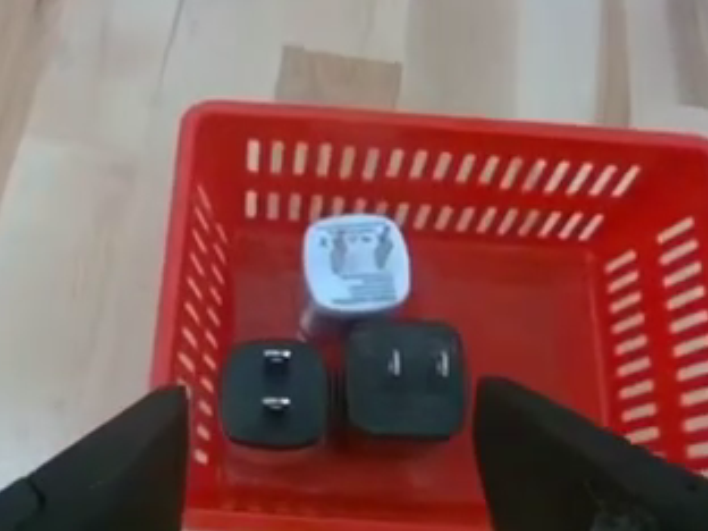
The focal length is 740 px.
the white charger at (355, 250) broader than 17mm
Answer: Yes.
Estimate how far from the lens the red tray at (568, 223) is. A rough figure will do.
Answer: 241mm.
